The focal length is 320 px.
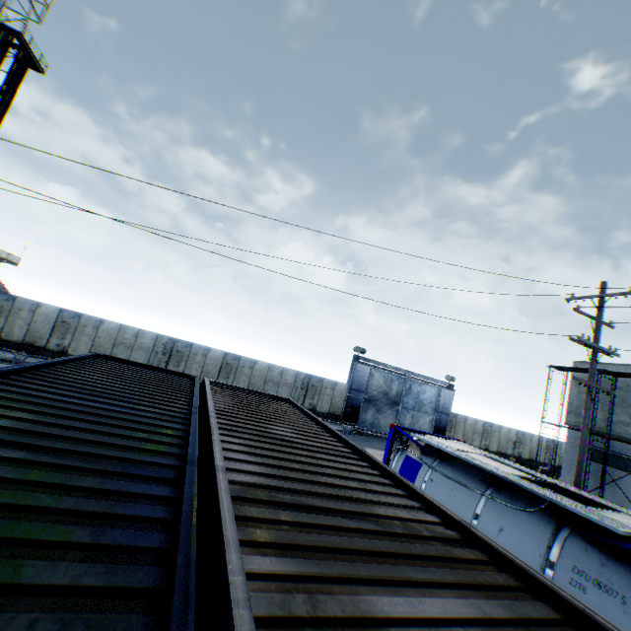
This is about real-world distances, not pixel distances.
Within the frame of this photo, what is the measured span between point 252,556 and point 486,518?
21.8 feet

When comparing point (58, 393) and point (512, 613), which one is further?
point (58, 393)

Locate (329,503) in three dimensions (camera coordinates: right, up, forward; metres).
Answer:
(0.13, -1.77, 2.97)

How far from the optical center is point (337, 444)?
5.56 meters

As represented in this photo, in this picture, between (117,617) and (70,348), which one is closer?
(117,617)

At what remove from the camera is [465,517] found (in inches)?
271

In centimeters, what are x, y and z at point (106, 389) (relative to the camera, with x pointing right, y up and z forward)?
(-328, -117, 497)

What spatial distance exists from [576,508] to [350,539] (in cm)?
535

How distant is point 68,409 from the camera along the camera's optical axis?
3586 millimetres

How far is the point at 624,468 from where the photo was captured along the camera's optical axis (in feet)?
68.1

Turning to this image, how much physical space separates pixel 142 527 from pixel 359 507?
1.97 metres

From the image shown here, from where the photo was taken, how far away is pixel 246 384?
81.7ft

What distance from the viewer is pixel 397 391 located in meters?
29.5

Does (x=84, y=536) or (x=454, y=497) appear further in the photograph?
(x=454, y=497)

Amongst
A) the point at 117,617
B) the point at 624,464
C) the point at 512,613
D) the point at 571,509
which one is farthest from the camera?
the point at 624,464

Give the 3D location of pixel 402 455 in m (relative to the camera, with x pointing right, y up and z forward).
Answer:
(2.60, -4.19, 9.41)

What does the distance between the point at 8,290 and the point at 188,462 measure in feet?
122

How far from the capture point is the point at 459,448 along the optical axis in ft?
29.5

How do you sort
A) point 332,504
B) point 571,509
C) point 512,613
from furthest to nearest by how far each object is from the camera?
1. point 571,509
2. point 332,504
3. point 512,613

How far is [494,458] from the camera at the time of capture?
8.89 metres

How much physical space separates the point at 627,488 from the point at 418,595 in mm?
28176

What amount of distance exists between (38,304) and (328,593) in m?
26.3

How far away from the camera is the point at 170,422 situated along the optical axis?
13.7ft
